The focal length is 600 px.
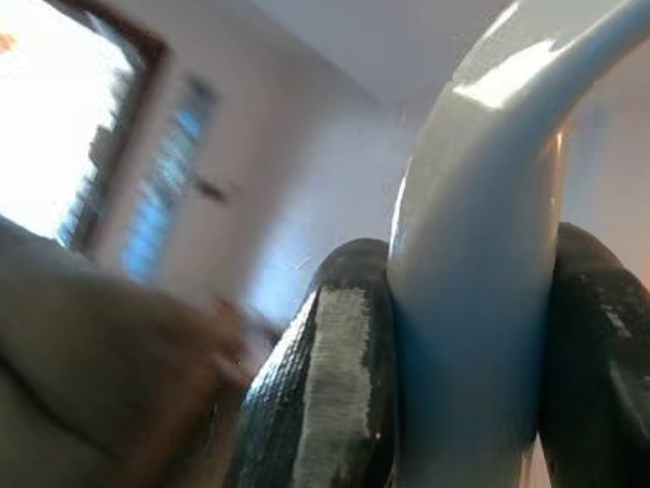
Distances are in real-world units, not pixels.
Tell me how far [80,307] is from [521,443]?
34.77 inches

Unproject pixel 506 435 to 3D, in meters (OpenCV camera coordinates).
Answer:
(0.025, 0.026, 0.080)

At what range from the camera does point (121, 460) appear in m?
0.869

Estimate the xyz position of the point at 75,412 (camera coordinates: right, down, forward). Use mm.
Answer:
(-339, 229, 838)

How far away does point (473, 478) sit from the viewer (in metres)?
0.082

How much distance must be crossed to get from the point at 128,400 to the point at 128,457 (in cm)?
9.2

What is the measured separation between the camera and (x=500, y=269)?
68 mm

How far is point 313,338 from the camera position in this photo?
6.5 cm

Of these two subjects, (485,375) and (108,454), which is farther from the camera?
(108,454)

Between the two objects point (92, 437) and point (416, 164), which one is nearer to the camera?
point (416, 164)

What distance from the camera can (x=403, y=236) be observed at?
2.88 inches

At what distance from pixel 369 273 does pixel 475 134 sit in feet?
0.068

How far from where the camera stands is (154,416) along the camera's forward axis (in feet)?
2.933

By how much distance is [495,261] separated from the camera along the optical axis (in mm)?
67

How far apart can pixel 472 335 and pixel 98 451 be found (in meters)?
0.878

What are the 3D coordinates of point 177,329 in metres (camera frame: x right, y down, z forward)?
(-0.216, 0.126, 0.898)

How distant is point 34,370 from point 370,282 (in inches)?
36.40

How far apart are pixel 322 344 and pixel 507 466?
3.9 centimetres

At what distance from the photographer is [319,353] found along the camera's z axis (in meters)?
0.063

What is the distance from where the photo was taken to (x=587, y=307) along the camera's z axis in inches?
2.70

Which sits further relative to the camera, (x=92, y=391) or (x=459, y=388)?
(x=92, y=391)
